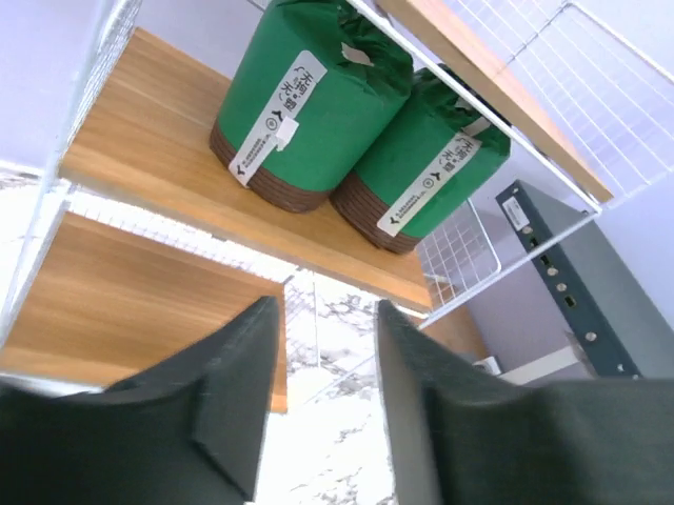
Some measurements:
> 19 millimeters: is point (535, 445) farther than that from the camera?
yep
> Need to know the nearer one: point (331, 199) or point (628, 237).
point (331, 199)
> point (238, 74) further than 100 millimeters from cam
yep
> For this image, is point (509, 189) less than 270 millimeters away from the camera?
nope
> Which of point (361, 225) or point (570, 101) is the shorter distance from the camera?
point (361, 225)
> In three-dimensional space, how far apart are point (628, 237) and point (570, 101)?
approximately 295 millimeters
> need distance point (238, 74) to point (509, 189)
approximately 467 millimeters
